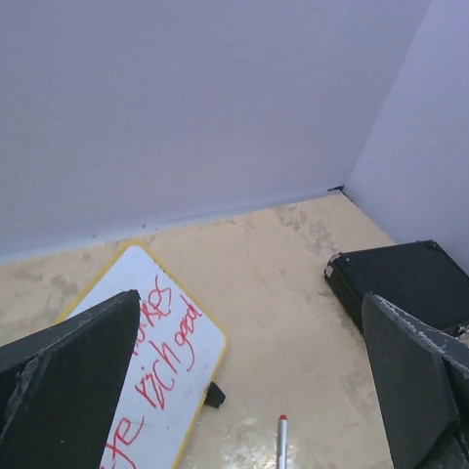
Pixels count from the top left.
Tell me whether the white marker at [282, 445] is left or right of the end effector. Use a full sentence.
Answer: The lateral correction needed for the white marker at [282, 445] is to the right.
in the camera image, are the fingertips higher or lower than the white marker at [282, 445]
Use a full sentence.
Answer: The fingertips are higher in the camera image.
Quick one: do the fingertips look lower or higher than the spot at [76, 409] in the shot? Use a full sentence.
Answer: In the shot, the fingertips appear higher than the spot at [76, 409].
